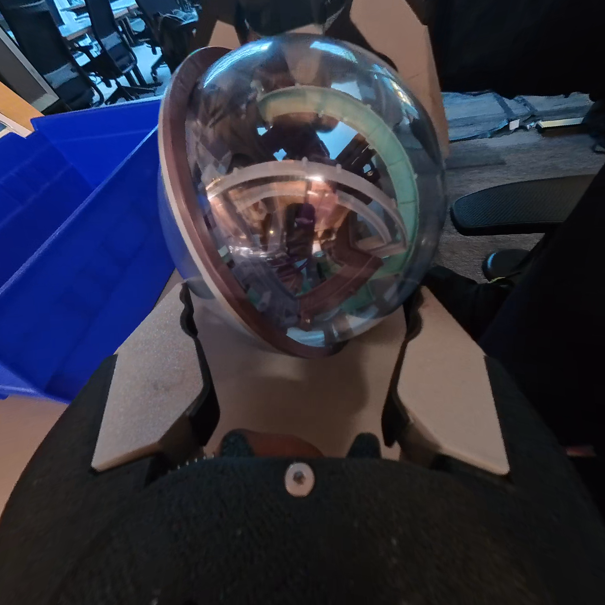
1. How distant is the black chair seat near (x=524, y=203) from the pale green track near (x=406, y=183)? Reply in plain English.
Close to 353 mm.
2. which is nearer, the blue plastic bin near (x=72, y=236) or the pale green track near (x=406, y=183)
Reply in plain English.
The pale green track is the nearer one.
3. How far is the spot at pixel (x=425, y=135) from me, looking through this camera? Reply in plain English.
Maybe 100 mm.
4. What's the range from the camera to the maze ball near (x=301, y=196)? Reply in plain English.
Maybe 92 mm.
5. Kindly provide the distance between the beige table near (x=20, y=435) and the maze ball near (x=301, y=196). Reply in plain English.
Around 276 mm, point to point.
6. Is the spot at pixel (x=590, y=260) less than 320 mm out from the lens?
yep
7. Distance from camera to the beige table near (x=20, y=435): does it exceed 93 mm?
yep
